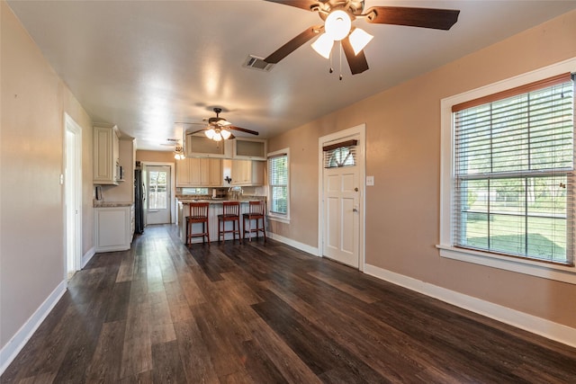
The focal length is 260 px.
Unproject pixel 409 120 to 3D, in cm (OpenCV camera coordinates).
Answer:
(143, -85, 313)

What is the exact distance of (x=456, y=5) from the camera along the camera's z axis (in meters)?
1.85

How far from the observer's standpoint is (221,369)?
177 cm

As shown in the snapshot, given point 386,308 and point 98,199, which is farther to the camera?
point 98,199

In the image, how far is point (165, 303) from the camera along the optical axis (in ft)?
9.12

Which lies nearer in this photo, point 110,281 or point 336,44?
point 336,44

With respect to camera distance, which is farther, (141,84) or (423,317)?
(141,84)

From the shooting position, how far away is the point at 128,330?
7.37 ft

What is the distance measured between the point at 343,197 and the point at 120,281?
131 inches

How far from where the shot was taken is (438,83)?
2822 millimetres

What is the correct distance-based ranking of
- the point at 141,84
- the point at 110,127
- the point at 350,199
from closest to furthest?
the point at 141,84 < the point at 350,199 < the point at 110,127

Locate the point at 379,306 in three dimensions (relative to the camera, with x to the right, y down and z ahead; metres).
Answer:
(0.93, 1.16, 2.70)

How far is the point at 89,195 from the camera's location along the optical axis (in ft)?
14.8

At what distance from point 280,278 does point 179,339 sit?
5.36 ft

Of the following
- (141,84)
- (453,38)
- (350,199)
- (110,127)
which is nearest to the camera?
(453,38)

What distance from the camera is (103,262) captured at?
14.3 feet

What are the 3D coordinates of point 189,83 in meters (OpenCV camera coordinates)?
(-1.16, -1.28, 3.11)

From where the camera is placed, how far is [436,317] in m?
2.44

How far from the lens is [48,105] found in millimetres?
2611

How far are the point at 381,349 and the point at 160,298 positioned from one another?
7.55 feet

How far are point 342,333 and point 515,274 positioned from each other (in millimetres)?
1569

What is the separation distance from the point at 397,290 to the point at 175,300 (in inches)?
98.5

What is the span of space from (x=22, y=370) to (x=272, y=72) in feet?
10.3
